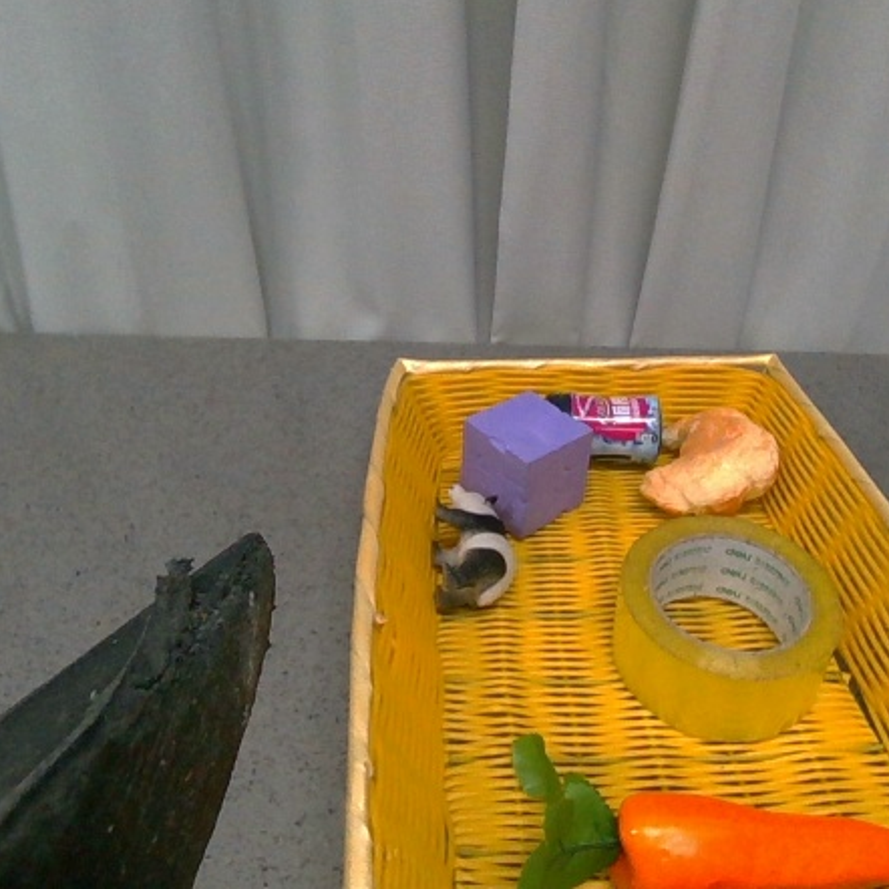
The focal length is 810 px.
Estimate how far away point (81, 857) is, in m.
0.064
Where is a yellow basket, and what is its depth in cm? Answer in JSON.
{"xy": [887, 749], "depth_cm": 38.7}
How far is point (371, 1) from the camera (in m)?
0.558
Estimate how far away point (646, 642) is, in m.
0.381
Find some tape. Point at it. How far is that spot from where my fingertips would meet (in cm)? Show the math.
Where the fingertips would meet: pixel (609, 564), depth ≈ 10.2 cm
Tape: pixel (719, 692), depth ≈ 36.7 cm
Ahead = object depth - fingertip depth = 36.7 - 10.2 = 26.5 cm
Right of the fingertips ≈ 7.8 cm
Down from the fingertips ≈ 10.7 cm
Distance = √(ahead² + right² + down²) = √(26.5² + 7.8² + 10.7²) = 29.6 cm
